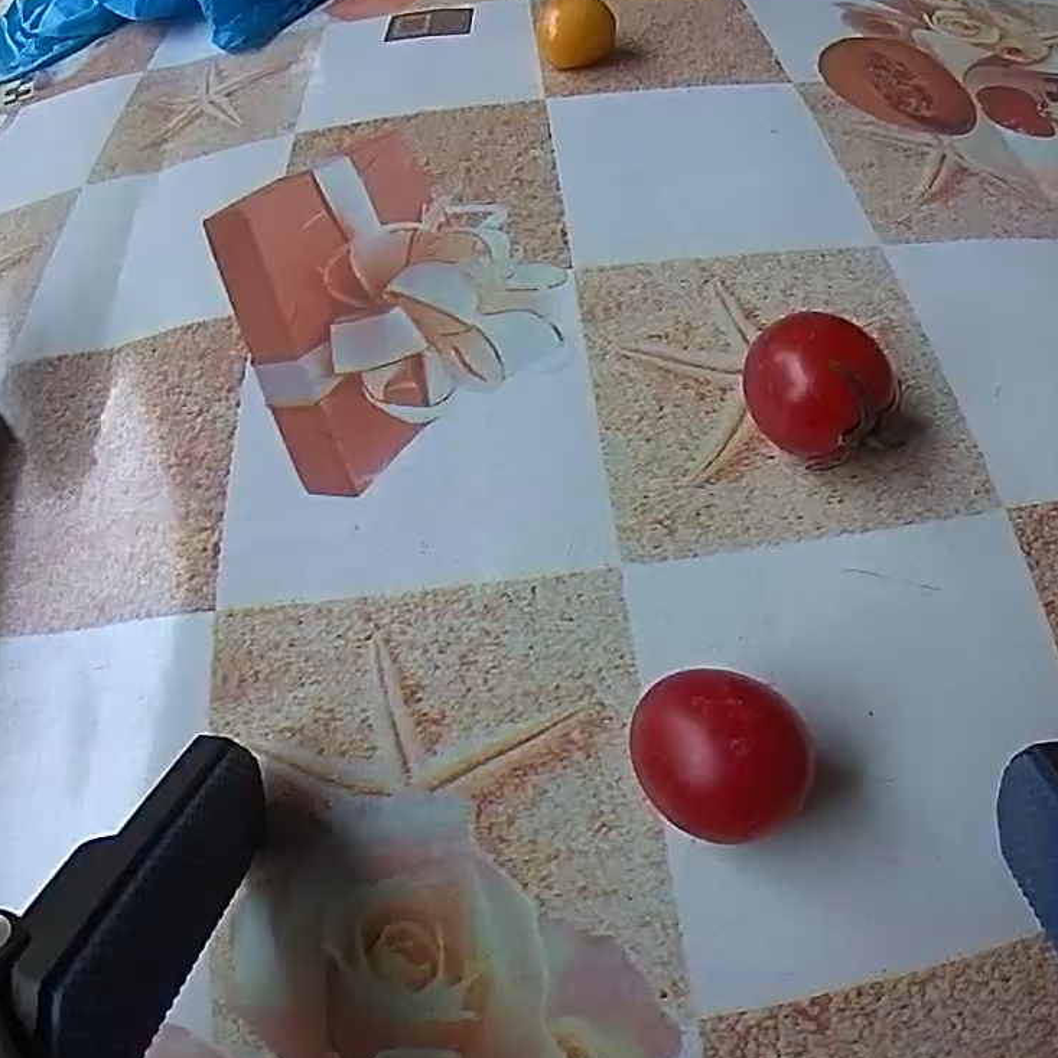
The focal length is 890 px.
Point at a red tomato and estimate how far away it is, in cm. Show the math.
Position in the image: (720, 752)
Edge pixels: (644, 790), (797, 714)
Size in pixels = √((797 − 644)² + (790 − 714)²) = 171 px
True size ≈ 2.0 cm
Distance = focal length × true size ÷ size in pixels = 890 × 2.0 ÷ 171 = 10.4 cm
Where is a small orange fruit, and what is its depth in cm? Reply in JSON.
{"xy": [576, 22], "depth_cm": 20.3}
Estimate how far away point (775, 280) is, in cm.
16.8
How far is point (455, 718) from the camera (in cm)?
11.9
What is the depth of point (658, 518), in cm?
13.7
